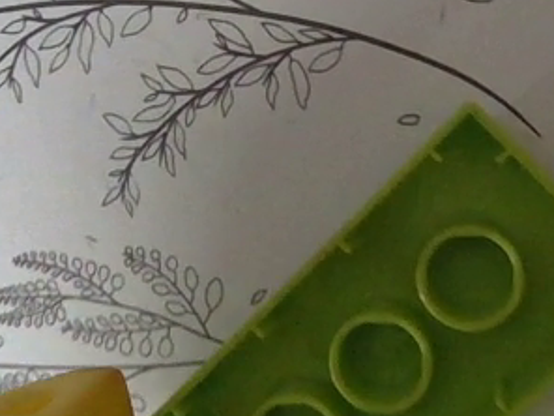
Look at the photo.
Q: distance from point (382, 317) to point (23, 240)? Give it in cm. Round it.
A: around 6 cm
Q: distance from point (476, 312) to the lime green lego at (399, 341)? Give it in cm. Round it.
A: around 1 cm
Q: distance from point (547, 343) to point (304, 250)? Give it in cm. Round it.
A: around 4 cm
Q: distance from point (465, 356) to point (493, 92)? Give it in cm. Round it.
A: around 3 cm
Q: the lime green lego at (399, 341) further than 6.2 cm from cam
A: yes
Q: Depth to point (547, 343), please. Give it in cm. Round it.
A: around 9 cm
